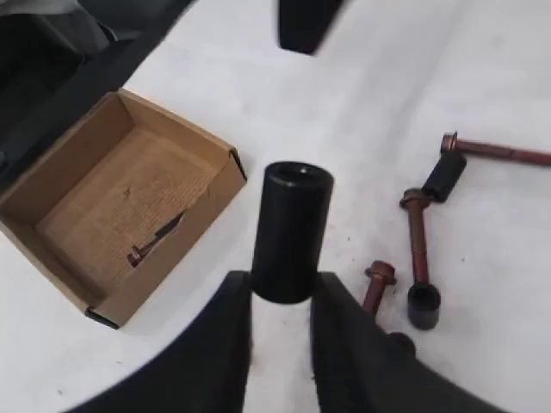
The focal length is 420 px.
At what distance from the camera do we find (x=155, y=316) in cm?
30.8

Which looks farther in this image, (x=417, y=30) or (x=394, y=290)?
(x=417, y=30)

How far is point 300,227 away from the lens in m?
0.098

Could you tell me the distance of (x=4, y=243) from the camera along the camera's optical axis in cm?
38.3

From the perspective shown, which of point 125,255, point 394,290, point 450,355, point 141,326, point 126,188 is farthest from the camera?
point 126,188

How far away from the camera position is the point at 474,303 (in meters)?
0.260

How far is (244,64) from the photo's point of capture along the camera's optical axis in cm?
43.1

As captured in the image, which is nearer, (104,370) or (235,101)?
(104,370)

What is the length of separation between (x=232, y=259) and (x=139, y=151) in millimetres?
157

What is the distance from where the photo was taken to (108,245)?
35.3cm

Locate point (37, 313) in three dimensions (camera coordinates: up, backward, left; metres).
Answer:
(-0.098, -0.333, 0.186)

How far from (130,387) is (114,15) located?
3.565 ft

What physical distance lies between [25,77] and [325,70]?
5.850 ft

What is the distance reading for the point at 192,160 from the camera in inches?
14.94

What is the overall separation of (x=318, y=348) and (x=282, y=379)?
0.177m

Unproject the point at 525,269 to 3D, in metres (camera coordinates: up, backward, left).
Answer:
(-0.050, -0.263, -0.153)

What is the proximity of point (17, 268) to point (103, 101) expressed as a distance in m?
0.162

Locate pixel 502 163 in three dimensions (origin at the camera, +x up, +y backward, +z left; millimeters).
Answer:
(17, -303, -160)

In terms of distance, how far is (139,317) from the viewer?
0.310 metres

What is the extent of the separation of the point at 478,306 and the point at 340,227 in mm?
100

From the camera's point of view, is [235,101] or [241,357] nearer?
[241,357]

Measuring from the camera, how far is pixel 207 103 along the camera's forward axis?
0.415m

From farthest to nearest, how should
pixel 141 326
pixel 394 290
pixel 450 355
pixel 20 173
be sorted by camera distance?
pixel 20 173 → pixel 141 326 → pixel 394 290 → pixel 450 355
